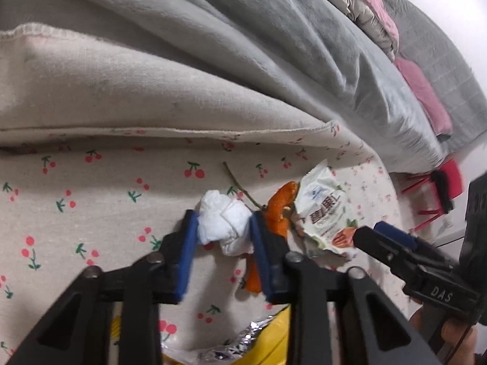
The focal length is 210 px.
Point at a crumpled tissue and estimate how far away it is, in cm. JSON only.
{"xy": [223, 224], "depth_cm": 11.5}
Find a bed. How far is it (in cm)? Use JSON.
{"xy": [59, 189], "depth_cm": 10.0}
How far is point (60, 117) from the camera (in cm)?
8.1
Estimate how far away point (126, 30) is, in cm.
7.4
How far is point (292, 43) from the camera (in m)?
0.118
